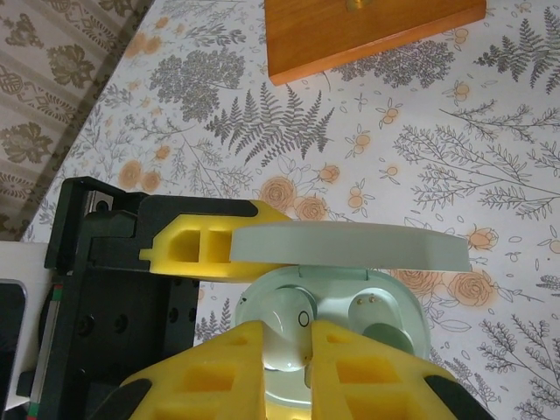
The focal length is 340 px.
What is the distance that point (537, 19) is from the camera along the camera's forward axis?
291 mm

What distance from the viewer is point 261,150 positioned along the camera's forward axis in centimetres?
37.0

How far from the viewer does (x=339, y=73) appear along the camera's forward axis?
1.169ft

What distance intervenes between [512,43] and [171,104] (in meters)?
0.38

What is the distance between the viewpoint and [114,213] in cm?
11.3

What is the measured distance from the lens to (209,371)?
0.235 feet

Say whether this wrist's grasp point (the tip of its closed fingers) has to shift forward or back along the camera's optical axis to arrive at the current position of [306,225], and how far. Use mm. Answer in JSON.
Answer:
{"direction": "back", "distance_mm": 20}

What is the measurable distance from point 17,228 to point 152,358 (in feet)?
1.90

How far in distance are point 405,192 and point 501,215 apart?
74 millimetres

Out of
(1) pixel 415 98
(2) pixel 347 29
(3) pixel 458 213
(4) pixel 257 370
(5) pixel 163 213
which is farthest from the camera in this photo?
(2) pixel 347 29

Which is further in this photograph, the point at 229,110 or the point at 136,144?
the point at 136,144

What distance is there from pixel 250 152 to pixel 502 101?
0.786 feet

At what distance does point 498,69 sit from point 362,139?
0.13m

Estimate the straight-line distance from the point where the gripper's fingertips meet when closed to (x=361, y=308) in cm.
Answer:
2.5

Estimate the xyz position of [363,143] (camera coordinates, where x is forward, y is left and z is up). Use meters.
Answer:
(0.325, -0.077, 0.063)

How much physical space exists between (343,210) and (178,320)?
19.9 centimetres

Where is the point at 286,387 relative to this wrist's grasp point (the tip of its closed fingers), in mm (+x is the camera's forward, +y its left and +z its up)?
(3, 0, -15)

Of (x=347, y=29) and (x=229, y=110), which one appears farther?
(x=229, y=110)

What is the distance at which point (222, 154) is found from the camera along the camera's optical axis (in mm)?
390

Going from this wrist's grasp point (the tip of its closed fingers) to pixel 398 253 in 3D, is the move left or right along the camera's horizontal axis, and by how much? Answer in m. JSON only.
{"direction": "right", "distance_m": 0.022}

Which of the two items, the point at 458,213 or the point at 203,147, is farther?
the point at 203,147

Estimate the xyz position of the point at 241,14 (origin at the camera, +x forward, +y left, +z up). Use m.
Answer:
(0.441, 0.054, 0.254)

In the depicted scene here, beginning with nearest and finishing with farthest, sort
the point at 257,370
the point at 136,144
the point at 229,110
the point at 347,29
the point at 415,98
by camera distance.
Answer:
the point at 257,370, the point at 415,98, the point at 347,29, the point at 229,110, the point at 136,144

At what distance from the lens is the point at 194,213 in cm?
11.1

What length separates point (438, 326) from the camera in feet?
0.85

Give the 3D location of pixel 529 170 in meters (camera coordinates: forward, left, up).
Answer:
(0.263, -0.192, 0.031)

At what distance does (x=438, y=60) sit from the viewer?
1.040 ft
